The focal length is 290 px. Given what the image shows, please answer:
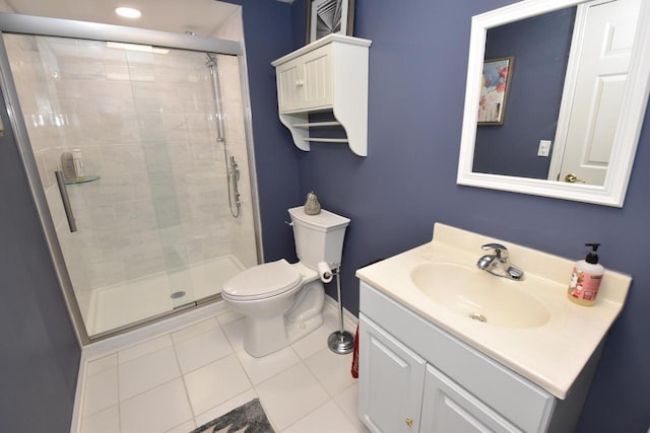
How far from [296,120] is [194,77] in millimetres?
1123

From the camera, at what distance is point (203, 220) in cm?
283

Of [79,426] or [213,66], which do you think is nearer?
[79,426]

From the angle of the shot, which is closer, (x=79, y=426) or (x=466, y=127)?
(x=466, y=127)

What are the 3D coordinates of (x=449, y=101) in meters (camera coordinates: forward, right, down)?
(1.21, 0.52, -0.48)

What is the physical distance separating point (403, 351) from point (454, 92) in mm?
1023

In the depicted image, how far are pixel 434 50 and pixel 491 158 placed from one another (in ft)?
1.70

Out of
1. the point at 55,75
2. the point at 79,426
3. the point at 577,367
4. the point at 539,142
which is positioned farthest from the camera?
the point at 55,75

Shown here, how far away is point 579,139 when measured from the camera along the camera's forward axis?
0.92 m

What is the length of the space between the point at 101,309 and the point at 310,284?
165cm

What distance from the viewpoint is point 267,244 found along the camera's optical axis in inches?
94.3

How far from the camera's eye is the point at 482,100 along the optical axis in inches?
43.9

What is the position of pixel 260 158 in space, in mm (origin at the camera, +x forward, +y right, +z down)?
(2180, -484, -434)

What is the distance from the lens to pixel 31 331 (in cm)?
114

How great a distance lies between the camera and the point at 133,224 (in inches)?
99.3

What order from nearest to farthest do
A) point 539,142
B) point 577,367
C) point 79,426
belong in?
point 577,367, point 539,142, point 79,426

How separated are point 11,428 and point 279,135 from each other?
1927 millimetres

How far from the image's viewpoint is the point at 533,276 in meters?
1.05

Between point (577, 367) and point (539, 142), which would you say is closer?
point (577, 367)

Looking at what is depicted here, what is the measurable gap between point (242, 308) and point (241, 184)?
1185 millimetres

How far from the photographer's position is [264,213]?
7.59 ft

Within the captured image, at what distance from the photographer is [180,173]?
8.55ft

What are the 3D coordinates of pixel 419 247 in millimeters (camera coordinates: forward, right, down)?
(1324, 433, 144)
